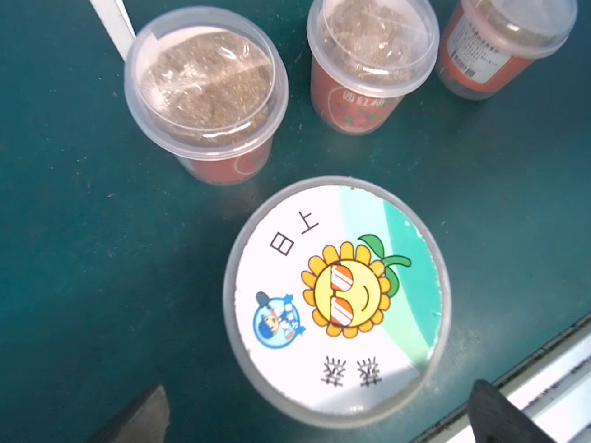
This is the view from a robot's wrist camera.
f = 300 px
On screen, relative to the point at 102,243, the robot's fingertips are lower.
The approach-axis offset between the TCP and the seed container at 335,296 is 2.0 cm.
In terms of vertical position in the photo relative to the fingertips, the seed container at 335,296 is further up.
